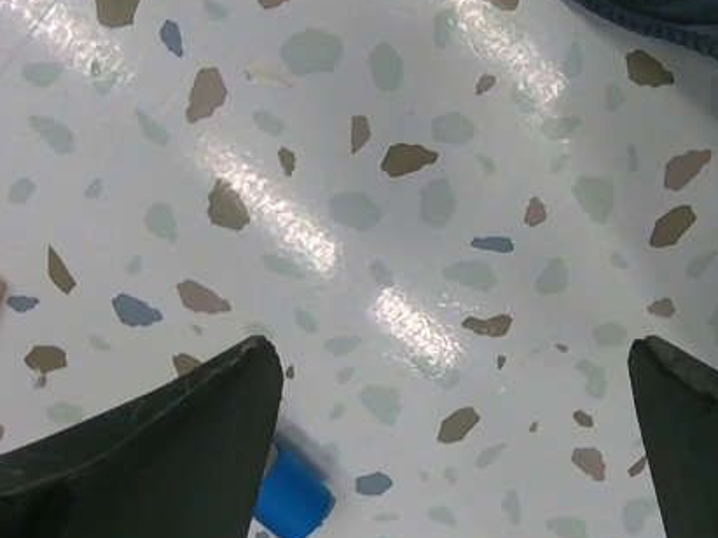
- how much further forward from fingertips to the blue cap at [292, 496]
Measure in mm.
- 21 millimetres
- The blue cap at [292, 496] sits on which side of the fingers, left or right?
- left
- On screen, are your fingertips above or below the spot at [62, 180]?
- below
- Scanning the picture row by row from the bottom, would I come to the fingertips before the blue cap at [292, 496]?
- no
